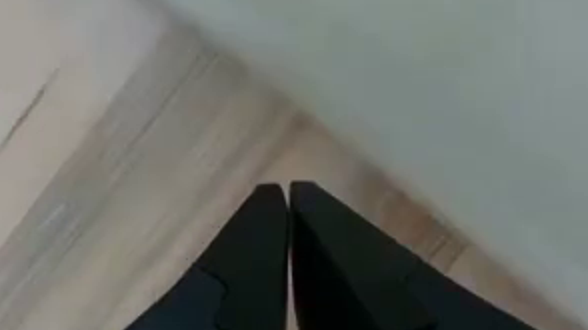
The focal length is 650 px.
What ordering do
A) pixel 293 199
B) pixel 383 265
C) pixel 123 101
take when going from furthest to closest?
pixel 123 101 > pixel 293 199 > pixel 383 265

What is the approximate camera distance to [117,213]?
5.55 inches

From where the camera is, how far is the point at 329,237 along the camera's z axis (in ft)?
0.279

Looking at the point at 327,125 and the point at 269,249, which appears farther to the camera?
the point at 327,125

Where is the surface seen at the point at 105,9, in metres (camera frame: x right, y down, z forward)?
(-0.040, -0.033, 0.131)

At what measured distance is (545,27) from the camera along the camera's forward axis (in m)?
0.143

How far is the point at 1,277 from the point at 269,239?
84mm

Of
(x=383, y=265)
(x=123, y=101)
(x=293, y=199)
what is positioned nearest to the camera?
(x=383, y=265)

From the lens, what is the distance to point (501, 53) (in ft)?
0.467

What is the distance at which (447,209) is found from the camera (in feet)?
0.483

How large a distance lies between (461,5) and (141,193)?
0.080m

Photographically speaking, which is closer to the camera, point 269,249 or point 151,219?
point 269,249

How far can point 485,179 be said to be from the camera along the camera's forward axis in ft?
0.482

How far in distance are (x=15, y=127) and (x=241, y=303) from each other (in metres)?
0.090

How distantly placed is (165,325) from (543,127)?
0.110 meters

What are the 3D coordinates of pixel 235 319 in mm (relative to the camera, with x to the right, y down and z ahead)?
(-6, 15, 63)

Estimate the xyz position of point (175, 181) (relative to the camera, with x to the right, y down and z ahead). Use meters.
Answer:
(-0.026, 0.003, 0.141)

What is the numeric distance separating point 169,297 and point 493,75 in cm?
9.9

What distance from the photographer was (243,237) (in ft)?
0.275

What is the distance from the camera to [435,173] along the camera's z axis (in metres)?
0.145

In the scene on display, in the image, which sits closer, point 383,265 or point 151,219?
point 383,265

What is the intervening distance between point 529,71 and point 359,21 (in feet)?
0.126

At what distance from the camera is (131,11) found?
132mm
